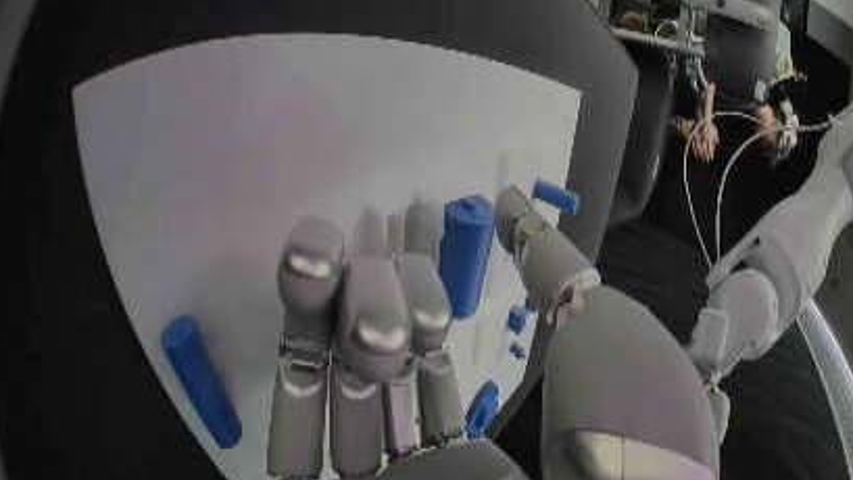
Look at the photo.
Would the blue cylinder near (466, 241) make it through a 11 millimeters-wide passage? Nope.
